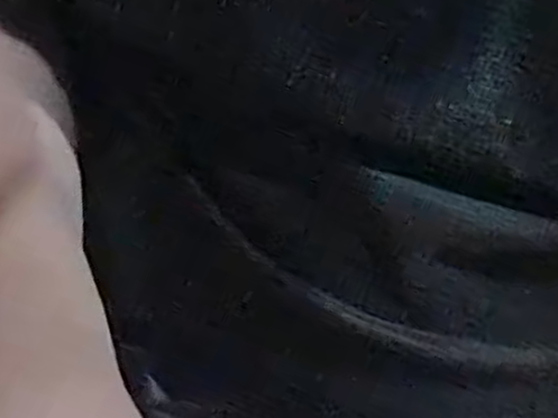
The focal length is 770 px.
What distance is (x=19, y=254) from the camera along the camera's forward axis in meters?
0.212

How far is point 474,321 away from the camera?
0.911 ft

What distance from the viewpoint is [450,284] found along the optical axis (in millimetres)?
281

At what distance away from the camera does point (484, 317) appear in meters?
0.275

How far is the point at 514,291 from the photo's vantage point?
0.268 meters

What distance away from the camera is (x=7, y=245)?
0.210 meters

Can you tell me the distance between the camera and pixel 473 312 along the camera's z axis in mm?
277
